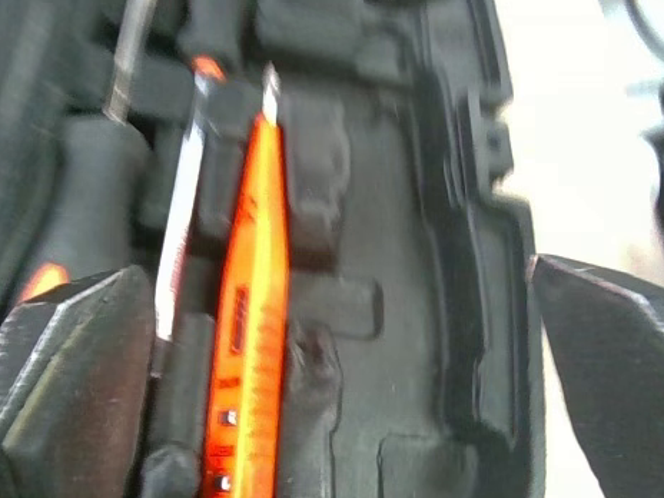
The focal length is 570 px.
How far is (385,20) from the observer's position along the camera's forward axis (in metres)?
0.195

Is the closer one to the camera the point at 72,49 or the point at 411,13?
the point at 72,49

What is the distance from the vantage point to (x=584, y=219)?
20.8 cm

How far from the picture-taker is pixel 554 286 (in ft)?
0.319

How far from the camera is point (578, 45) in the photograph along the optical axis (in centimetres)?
24.4

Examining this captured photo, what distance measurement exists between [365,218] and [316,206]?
24mm

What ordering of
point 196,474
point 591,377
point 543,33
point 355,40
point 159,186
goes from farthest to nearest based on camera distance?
1. point 543,33
2. point 355,40
3. point 159,186
4. point 196,474
5. point 591,377

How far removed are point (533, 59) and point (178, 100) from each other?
0.485ft

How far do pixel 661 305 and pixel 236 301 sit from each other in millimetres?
92

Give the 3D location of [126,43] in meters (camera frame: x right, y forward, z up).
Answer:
(-0.059, 0.159, 0.060)

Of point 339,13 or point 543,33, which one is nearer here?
point 339,13

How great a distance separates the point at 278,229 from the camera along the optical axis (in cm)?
14.8

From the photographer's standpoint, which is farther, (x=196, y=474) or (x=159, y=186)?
(x=159, y=186)

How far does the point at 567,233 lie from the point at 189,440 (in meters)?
0.146

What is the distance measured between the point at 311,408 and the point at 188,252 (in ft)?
0.167

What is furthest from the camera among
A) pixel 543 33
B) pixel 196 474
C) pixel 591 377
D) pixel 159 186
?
pixel 543 33

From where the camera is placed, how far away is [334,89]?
18.7cm

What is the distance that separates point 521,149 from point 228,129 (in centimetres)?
11.1

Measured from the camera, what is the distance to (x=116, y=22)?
0.534 ft

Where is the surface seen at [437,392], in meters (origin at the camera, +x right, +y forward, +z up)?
(0.029, 0.157, -0.039)

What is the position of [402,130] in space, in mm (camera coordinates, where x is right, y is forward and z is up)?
(23, 192, 40)

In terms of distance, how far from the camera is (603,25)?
0.837 ft

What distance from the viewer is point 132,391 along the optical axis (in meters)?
0.085
